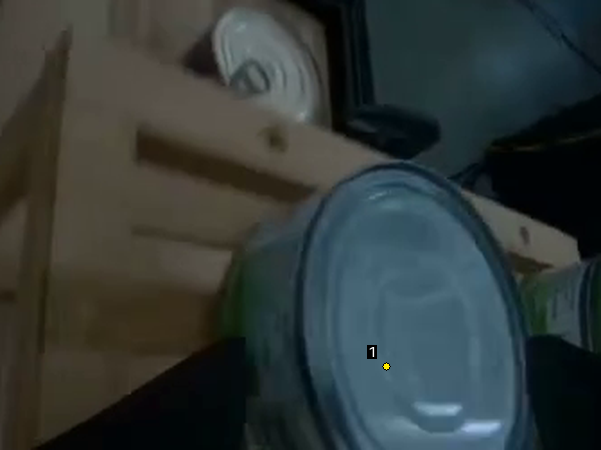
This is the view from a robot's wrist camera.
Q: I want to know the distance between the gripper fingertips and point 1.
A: 0.3 centimetres.
